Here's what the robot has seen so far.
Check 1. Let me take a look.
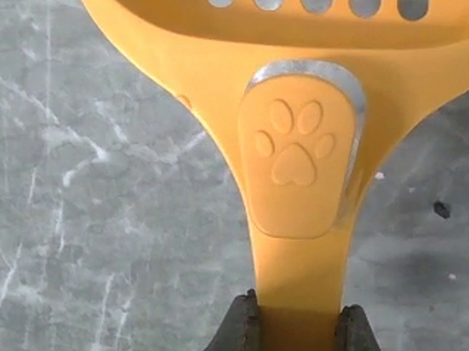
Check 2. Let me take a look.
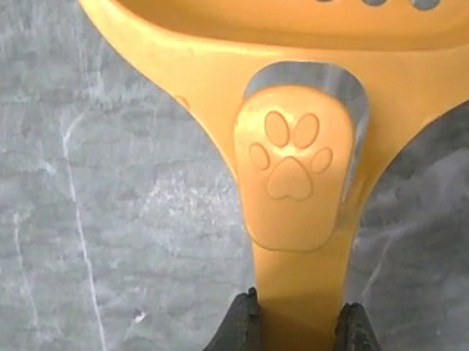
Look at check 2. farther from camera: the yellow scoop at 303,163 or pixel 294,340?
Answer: Looks like pixel 294,340.
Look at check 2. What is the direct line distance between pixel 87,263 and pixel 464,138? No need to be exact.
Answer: About 12 cm.
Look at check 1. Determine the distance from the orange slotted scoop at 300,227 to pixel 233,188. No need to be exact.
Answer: Somewhere around 10 cm.
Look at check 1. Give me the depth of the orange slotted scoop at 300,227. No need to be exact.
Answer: 12 cm.
